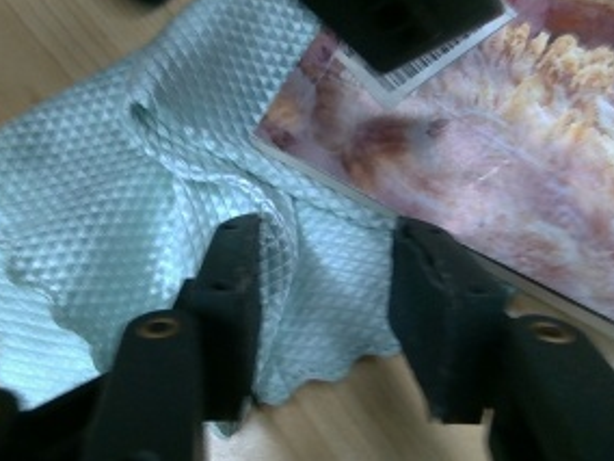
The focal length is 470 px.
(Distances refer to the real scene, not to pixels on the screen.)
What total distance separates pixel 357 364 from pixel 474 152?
0.060 meters

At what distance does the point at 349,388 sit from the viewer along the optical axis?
10.8cm

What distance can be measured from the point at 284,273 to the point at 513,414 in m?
0.050

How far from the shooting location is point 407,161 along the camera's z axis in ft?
0.398

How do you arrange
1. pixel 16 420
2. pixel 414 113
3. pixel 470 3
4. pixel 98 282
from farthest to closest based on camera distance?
1. pixel 414 113
2. pixel 98 282
3. pixel 470 3
4. pixel 16 420

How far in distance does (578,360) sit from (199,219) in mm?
75

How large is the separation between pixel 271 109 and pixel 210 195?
25mm

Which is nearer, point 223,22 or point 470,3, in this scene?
point 470,3

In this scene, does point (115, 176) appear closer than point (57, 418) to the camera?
No

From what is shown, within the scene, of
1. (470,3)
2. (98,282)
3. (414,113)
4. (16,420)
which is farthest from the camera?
(414,113)

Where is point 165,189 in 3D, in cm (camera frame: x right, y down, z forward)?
(-3.3, -1.0, 10.8)

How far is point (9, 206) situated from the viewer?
0.341ft

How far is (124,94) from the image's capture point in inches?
4.26

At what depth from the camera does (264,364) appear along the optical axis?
100 millimetres

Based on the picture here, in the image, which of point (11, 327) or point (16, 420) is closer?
point (16, 420)

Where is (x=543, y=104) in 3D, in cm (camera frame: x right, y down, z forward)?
(6.0, -3.2, 12.2)

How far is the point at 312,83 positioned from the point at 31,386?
0.093 meters

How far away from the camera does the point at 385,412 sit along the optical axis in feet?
0.350

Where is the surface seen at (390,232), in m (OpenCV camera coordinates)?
(0.018, 0.001, 0.102)

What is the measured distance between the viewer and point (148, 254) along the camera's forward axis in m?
0.105

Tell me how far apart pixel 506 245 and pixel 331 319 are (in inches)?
1.89

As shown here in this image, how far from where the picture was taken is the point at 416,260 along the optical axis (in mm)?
86

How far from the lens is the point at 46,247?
9.7 cm
